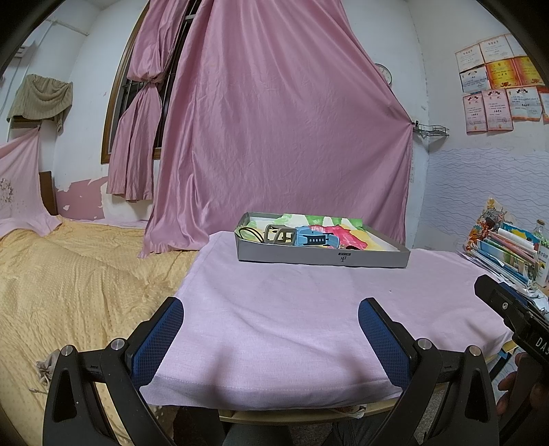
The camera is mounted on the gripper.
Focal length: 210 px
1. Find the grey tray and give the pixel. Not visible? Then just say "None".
column 323, row 256
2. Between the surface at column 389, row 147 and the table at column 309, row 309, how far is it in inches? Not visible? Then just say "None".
52.0
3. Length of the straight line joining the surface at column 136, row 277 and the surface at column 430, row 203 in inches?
72.8
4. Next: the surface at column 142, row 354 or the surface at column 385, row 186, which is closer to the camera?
surface at column 142, row 354
